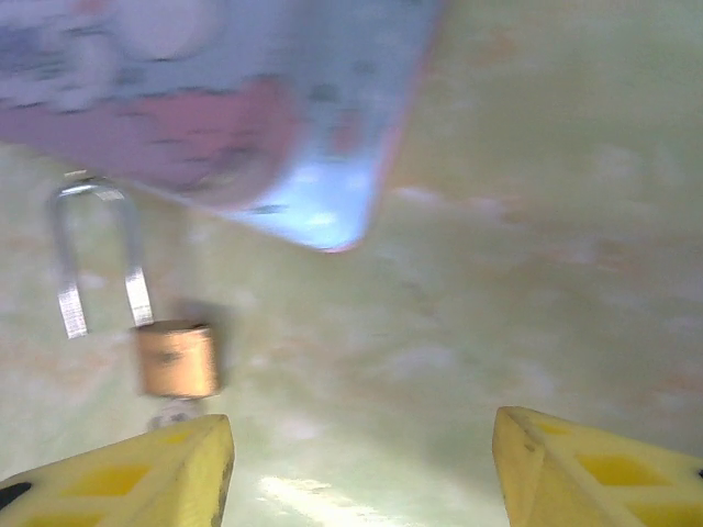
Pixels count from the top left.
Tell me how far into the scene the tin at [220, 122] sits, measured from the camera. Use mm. The camera is 84 millimeters from the tin at [220, 122].
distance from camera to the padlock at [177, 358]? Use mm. The padlock at [177, 358] sits about 150 millimeters away.
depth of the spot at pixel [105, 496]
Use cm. Close to 6.2 centimeters.
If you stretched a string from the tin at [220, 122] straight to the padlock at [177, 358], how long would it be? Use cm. I'd say 9.7 centimeters.
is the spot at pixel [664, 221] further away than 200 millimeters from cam No.
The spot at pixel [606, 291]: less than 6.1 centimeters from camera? No.
